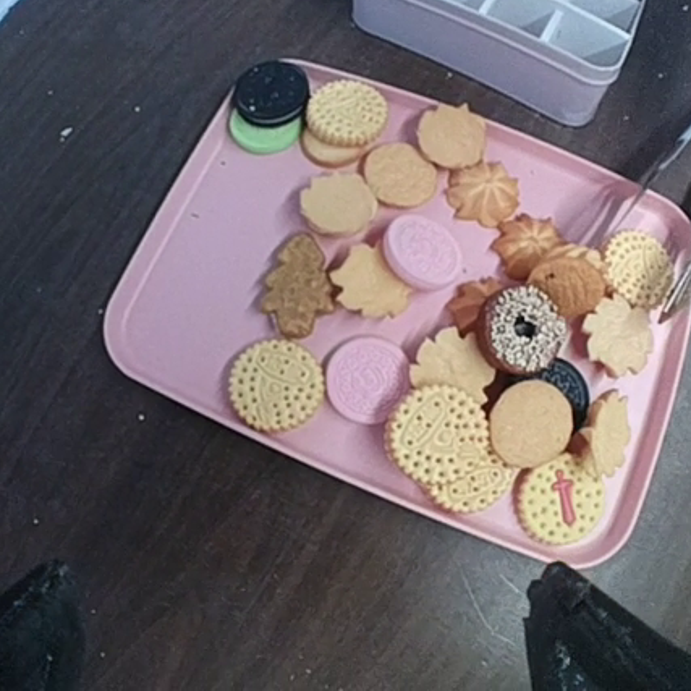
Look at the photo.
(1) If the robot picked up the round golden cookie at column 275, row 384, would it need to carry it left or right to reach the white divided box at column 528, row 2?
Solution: right
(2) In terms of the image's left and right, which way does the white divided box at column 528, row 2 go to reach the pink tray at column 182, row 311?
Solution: left
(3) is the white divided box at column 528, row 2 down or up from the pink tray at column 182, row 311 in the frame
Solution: up
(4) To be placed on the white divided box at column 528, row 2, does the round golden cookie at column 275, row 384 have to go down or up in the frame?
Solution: up
